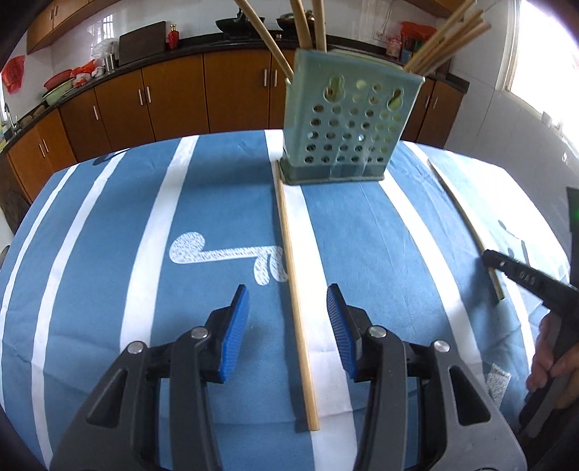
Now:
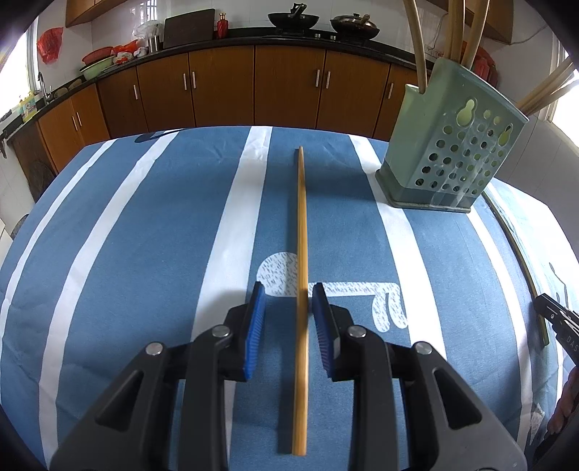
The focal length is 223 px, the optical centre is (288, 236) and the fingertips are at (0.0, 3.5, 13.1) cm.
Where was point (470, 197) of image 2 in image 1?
[377, 165]
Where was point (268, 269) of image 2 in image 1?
[178, 245]
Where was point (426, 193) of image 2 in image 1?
[322, 168]
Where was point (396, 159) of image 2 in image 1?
[287, 143]
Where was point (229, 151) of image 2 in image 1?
[161, 163]
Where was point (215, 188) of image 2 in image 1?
[148, 194]
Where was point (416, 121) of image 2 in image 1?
[293, 107]
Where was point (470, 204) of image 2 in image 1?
[382, 172]
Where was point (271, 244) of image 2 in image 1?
[181, 227]
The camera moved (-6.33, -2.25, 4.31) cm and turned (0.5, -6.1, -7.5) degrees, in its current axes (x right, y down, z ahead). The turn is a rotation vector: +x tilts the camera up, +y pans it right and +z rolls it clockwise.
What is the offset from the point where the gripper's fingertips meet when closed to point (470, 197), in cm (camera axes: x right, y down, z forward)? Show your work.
In image 1: (377, 165)
Lens distortion: too large to triangulate
Depth ≈ 18.5 cm
Right of the camera ≈ 20.5 cm
Down from the camera ≈ -4.3 cm
From the fingertips = (right, down, depth) − fingertips = (20.5, -4.3, 18.5) − (0.0, 3.5, 13.1) = (20.5, -7.8, 5.4) cm
Between the fingers? no
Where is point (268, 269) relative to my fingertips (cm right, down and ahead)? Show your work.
In image 1: (178, 245)
Lens distortion: too large to triangulate
Depth ≈ 13.9 cm
Right of the camera = (x − centre x) × depth / focal length = (268 − 288) × 13.9 / 223 = -1.2 cm
Down from the camera = (y − centre y) × depth / focal length = (269 − 236) × 13.9 / 223 = 2.1 cm
From the fingertips = (right, down, depth) − fingertips = (-1.2, 2.1, 13.9) − (0.0, 3.5, 13.1) = (-1.2, -1.4, 0.8) cm
Between the fingers? maybe
